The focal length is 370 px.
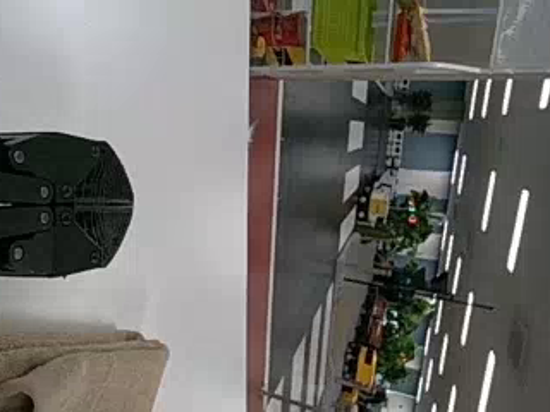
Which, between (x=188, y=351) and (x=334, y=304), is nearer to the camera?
(x=188, y=351)

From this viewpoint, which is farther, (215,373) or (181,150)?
(215,373)

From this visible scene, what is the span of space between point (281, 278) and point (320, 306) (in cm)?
245.1

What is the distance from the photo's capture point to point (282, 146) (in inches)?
133.84

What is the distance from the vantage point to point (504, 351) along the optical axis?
5.60 metres

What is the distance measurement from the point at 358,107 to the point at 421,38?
619.3 cm

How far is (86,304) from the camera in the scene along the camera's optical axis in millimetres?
305

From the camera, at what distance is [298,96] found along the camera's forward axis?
3.64m

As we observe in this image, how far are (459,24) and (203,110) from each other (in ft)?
5.83

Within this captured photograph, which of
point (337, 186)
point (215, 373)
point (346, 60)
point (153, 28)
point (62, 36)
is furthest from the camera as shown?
point (337, 186)

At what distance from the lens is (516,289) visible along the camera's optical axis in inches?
213.93

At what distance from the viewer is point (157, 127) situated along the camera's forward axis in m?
0.36

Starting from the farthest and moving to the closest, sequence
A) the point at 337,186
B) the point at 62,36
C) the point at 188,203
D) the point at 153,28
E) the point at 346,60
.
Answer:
1. the point at 337,186
2. the point at 346,60
3. the point at 188,203
4. the point at 153,28
5. the point at 62,36

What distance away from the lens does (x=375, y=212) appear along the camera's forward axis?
9.33 meters

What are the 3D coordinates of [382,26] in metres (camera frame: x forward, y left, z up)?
(1.321, -0.377, 0.633)

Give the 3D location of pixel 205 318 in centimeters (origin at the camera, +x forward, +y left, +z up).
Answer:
(49.7, 9.4, -15.1)

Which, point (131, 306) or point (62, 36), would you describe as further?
point (131, 306)

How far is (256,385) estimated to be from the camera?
3514mm

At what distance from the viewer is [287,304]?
418.0cm

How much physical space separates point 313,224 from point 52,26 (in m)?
4.64

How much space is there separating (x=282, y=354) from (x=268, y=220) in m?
1.83

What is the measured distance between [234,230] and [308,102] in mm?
3662

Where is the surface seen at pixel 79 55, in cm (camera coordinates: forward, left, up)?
(26.3, 14.3, 11.0)
